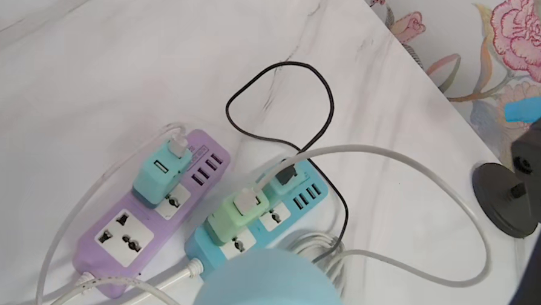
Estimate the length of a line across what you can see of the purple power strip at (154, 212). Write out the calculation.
True size ≈ 5.0 cm
Opposite edges: (129, 191), (176, 231)
Size in pixels = √((176 - 129)² + (231 - 191)²) = 62 px
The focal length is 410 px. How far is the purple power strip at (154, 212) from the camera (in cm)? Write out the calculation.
Depth = focal length × true size / size in pixels = 410 × 5.0 / 62 = 33.1 cm
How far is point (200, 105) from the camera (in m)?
0.465
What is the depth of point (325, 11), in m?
0.691
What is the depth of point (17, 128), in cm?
36.3
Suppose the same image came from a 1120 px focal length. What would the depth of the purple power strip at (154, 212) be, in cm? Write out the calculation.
Depth = focal length × true size / size in pixels = 1120 × 5.0 / 62 = 90.3 cm
